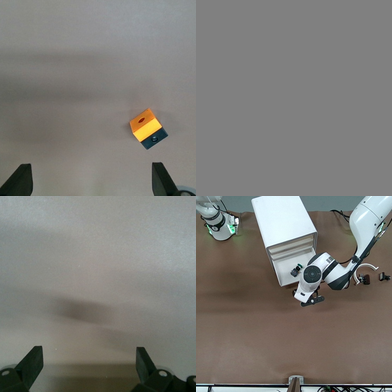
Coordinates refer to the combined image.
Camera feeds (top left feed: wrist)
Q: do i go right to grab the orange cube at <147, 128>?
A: Yes.
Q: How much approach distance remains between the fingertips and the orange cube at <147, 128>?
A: 36.1 centimetres.
